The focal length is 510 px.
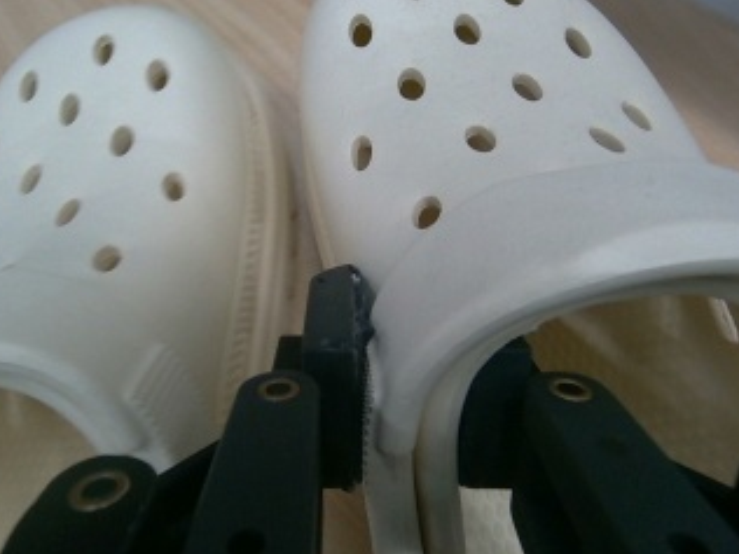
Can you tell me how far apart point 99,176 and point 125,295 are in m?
0.04

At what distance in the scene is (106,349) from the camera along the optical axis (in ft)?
0.27

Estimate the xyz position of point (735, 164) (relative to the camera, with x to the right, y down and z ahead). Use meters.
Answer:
(0.130, -0.040, 0.185)

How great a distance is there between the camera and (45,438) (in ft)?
0.50

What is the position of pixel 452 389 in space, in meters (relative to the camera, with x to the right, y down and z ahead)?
(0.012, 0.017, 0.076)

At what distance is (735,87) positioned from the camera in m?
0.19

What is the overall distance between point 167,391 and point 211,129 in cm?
8.0

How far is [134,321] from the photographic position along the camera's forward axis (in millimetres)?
94

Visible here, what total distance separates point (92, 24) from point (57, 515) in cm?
14.4

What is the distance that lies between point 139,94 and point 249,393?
105mm

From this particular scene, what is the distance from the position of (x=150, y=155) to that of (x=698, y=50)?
20.3 centimetres

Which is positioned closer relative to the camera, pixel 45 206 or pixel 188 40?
pixel 45 206

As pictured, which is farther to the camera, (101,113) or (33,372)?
(101,113)

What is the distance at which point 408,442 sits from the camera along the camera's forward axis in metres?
0.08

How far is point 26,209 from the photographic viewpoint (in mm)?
125

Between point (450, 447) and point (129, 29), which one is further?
point (129, 29)

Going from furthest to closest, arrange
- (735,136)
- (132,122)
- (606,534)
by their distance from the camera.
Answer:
(735,136), (132,122), (606,534)

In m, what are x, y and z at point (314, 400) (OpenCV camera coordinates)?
(-0.008, 0.017, 0.069)

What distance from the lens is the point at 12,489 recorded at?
0.477 ft

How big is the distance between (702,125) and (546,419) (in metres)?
0.17

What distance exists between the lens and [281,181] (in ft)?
0.63

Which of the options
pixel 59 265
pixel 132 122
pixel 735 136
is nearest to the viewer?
pixel 59 265

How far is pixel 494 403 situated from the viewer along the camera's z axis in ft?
0.26
